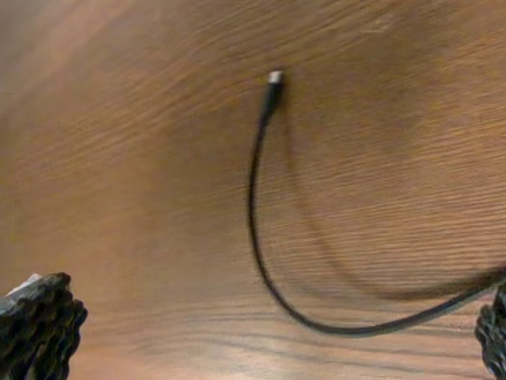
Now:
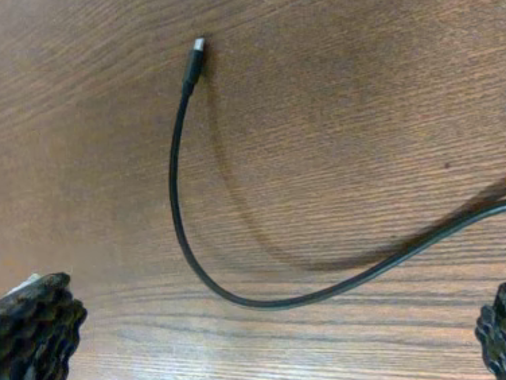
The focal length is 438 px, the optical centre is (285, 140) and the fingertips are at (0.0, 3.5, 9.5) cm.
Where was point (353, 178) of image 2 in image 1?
[429, 209]
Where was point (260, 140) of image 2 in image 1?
[335, 169]
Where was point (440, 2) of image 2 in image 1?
out of view
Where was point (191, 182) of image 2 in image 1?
[267, 208]
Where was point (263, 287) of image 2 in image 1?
[337, 313]
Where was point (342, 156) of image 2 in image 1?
[419, 187]
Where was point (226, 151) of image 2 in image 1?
[302, 179]
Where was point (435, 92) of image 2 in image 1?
out of view
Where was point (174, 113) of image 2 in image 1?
[250, 141]
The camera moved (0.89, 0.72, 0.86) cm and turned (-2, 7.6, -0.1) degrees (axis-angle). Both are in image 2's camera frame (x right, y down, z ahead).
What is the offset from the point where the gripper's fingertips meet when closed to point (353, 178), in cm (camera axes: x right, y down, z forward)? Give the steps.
Match in image 1: (429, 209)
Lens distortion: small, but there's too little parallax to triangulate reliably
Estimated depth: about 20.6 cm
Right of the camera = (x - centre x) * depth / focal length = (353 - 285) * 20.6 / 438 = 3.2 cm
Down from the camera = (y - centre y) * depth / focal length = (178 - 140) * 20.6 / 438 = 1.8 cm
From the fingertips = (right, down, depth) - fingertips = (3.2, 1.8, 20.6) - (0.0, 3.5, 9.5) = (3.2, -1.7, 11.1) cm
If I closed now, would that point be between the fingertips? no
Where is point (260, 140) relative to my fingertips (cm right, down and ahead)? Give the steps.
Match in image 1: (335, 169)
Lens distortion: small
Without the rotation = (335, 169) rotated by (2, -7.6, 0.1) degrees = (277, 154)
Shift in x = 277 - 260 = 17 px
Pixels from centre = 277 - 285 = -8 px
Depth = (focal length * move right - pixels from centre * move ahead) / shift = (438 * 0.89 - (-8) * 0.86) / 17 = (389.82 - (-6.88)) / 17 = 396.7 / 17 = 23.3 cm
Right of the camera = (x - centre x) * depth / focal length = (260 - 285) * 23.3 / 438 = -1.3 cm
Down from the camera = (y - centre y) * depth / focal length = (140 - 140) * 23.3 / 438 = 0.0 cm
From the fingertips = (right, down, depth) - fingertips = (-1.3, 0.0, 23.3) - (0.0, 3.5, 9.5) = (-1.3, -3.5, 13.8) cm
If I closed now, would that point be between the fingertips? no
